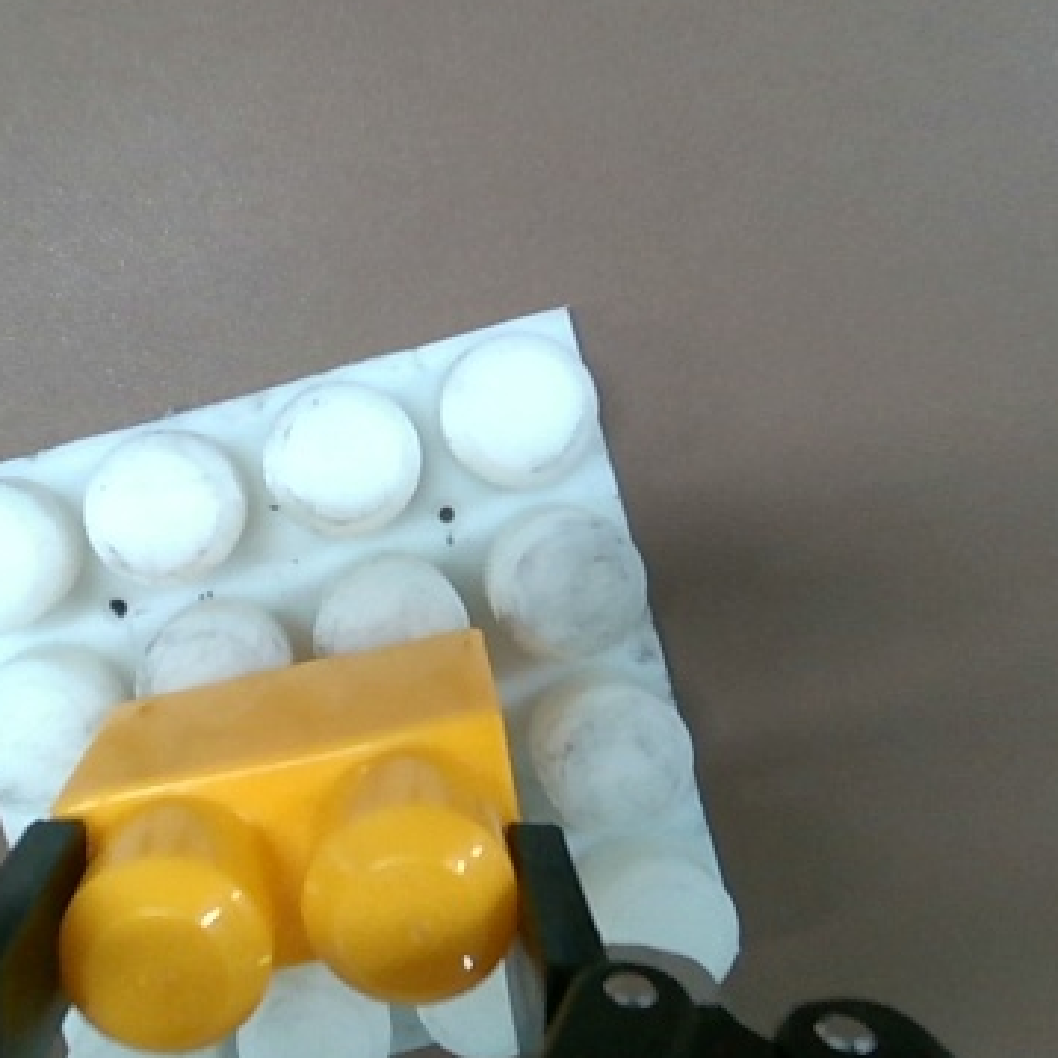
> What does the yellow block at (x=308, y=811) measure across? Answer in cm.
Around 5.6 centimetres
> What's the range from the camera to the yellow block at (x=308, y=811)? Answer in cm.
Around 14.9 centimetres
